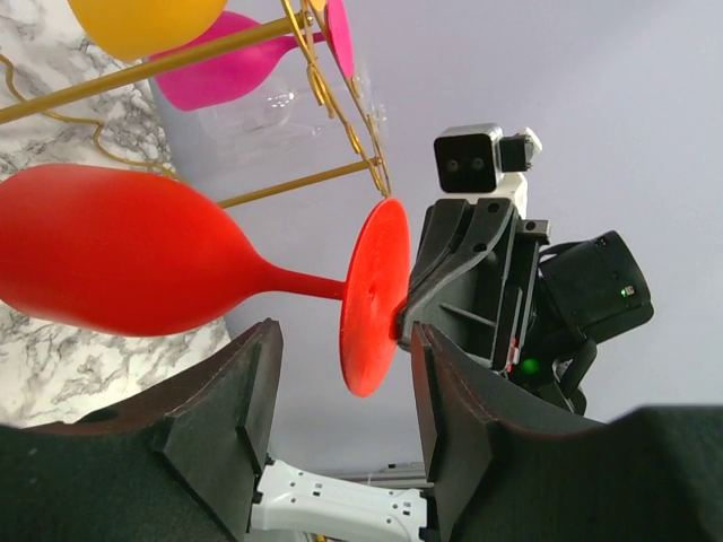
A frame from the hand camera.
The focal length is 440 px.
Input: Tell me which of the point at (67, 40) and the point at (202, 311) sits nearer to the lens. Reply in plain English.
Output: Should be the point at (202, 311).
Input: Tell me which of the point at (165, 359) and the point at (130, 242) sits nearer to the lens. Reply in plain English.
Output: Should be the point at (130, 242).
Input: At what distance from the camera does the point at (393, 132) appear, in centimetres? Reply in plain English.
Output: I'd say 64.7 centimeters.
Input: Find the distance between the point at (612, 212) and the point at (165, 359). (in centimetres) Reply in plain English.
Output: Estimated: 66.2 centimeters.
